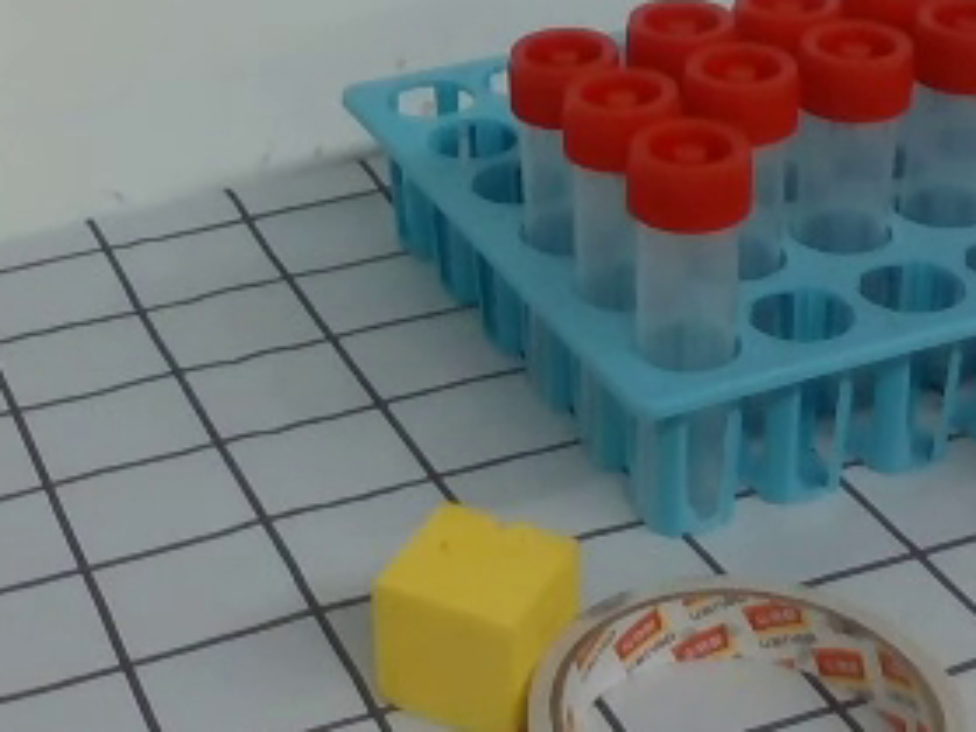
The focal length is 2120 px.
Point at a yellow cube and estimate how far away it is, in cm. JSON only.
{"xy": [467, 611], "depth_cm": 45.9}
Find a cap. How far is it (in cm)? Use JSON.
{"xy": [687, 159], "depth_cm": 50.6}
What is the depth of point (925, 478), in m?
0.555
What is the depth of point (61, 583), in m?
0.526
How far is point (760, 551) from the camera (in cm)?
52.8
